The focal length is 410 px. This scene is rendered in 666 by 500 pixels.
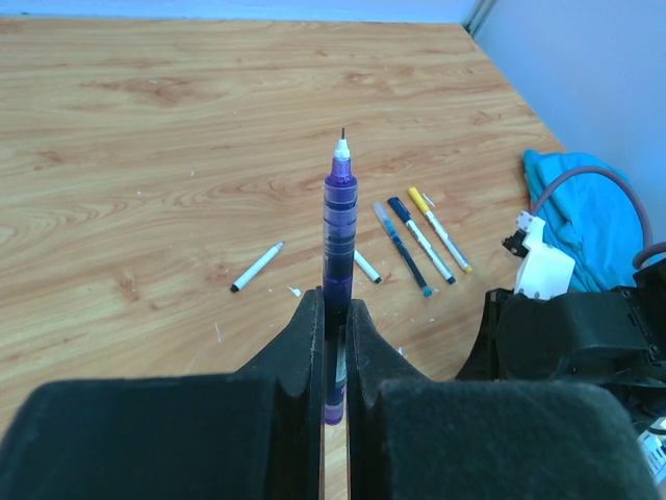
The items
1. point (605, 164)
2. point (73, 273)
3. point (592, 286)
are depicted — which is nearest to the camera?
point (73, 273)

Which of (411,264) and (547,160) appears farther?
(547,160)

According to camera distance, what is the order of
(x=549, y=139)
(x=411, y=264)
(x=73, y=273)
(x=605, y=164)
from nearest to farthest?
(x=73, y=273), (x=411, y=264), (x=605, y=164), (x=549, y=139)

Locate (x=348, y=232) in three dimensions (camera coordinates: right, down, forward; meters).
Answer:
(0.003, -0.006, 0.119)

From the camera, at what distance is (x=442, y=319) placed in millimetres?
491

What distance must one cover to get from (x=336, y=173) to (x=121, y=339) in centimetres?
34.5

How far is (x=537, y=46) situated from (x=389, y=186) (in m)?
0.534

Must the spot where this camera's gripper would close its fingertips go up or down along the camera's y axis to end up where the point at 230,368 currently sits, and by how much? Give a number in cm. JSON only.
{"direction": "down", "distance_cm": 9.1}

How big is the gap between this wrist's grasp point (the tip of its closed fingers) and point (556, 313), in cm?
16.6

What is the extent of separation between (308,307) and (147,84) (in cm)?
53.1

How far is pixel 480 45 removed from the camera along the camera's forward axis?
93.8cm

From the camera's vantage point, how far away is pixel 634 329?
248mm

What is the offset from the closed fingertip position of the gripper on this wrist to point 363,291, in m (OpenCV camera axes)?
(0.029, 0.025, 0.327)

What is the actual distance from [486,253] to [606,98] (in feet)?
1.444

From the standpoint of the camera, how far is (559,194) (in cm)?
61.8

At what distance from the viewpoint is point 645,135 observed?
705 mm

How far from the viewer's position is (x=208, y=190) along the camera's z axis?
1.580 feet

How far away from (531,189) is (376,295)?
1.144ft

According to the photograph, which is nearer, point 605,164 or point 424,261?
point 424,261

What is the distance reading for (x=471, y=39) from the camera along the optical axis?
886mm

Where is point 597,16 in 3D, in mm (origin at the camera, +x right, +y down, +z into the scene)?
(464, -427, 722)

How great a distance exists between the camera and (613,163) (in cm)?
75.7

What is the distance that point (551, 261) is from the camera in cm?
37.7

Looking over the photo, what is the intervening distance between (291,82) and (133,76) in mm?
221

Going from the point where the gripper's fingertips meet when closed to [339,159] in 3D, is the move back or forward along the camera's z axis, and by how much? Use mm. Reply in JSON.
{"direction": "back", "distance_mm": 42}

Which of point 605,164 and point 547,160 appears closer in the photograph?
point 547,160

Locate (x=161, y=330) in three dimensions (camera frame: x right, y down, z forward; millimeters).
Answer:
(-170, 73, 386)
